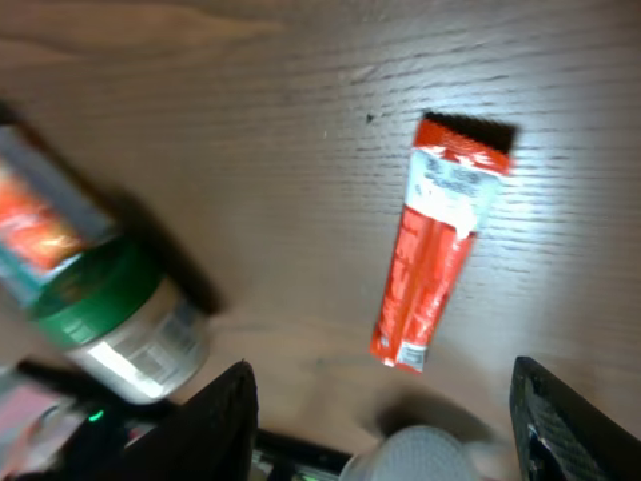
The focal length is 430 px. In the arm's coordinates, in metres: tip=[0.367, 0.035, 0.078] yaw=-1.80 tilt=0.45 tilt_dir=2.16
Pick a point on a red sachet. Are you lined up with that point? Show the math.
Red sachet: pixel (440, 241)
Spot straight below the gripper: (451, 187)
Error right in the image ≈ 0.000 m
Error up in the image ≈ -0.025 m
Image right, in the arm's axes = (cos(yaw), sin(yaw)) = (cos(-1.80), sin(-1.80)) = (-0.227, -0.974)
Image up, in the arm's axes = (-sin(yaw), cos(yaw)) = (0.974, -0.227)
Move = error right × image right + error up × image up = 0.000 × (-0.227, -0.974) + (-0.025) × (0.974, -0.227) = (-0.024, 0.006) m
Target = tip + move = (0.367, 0.035) + (-0.024, 0.006) = (0.343, 0.041) m
Distance to move = √((-0.024)² + 0.006²) = 0.025 m
Lined up (within 0.02 m)? 0.025 ≥ 0.02, so no
